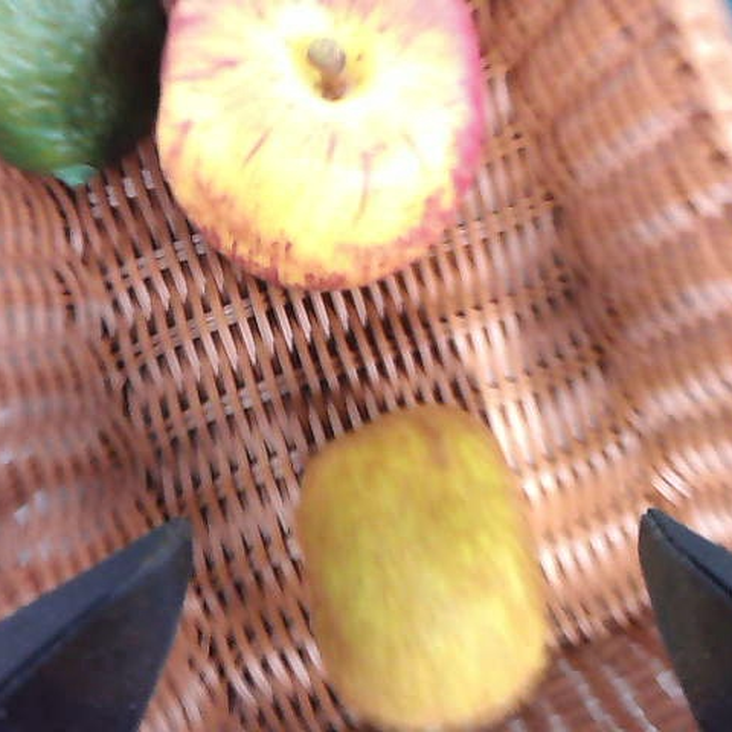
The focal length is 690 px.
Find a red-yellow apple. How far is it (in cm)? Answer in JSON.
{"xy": [319, 128], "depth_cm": 12.7}
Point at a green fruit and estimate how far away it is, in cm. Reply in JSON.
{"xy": [34, 78], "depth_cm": 14.8}
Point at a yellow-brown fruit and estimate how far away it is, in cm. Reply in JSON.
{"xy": [421, 566], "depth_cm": 13.7}
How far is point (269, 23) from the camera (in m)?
0.13
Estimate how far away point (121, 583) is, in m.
0.10
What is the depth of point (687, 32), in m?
0.15
